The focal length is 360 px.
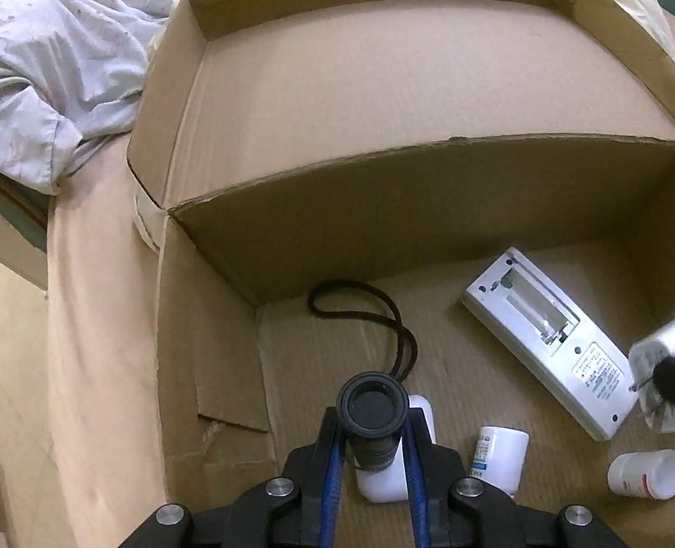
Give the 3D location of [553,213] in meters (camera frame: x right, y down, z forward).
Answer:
(0.123, -0.039, 0.181)

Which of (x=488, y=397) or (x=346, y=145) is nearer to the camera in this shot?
(x=346, y=145)

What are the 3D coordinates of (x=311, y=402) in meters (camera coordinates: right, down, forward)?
(-0.016, 0.072, 0.197)

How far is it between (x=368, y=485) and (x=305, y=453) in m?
0.088

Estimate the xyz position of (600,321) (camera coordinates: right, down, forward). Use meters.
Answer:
(0.168, 0.025, 0.187)

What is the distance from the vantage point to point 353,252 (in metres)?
0.192

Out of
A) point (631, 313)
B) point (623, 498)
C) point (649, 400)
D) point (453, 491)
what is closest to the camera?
point (453, 491)

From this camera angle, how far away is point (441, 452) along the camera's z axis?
86 mm

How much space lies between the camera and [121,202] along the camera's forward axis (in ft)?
1.031

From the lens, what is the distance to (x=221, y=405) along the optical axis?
14.6 cm

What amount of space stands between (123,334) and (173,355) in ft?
0.523

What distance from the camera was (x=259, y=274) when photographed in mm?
194

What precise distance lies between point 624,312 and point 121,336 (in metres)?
0.362

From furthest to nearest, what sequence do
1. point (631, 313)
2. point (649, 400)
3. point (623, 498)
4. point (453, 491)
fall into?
1. point (631, 313)
2. point (623, 498)
3. point (649, 400)
4. point (453, 491)

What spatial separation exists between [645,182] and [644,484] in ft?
0.568

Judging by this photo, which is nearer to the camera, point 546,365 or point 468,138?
point 468,138

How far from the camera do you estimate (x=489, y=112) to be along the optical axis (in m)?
0.141

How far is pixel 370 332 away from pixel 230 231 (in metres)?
0.100

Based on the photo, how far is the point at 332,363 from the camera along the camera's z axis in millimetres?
205

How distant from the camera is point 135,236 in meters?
0.285

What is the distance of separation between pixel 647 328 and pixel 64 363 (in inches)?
17.81

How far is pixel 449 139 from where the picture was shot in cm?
13.5

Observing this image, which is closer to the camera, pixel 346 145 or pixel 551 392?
pixel 346 145
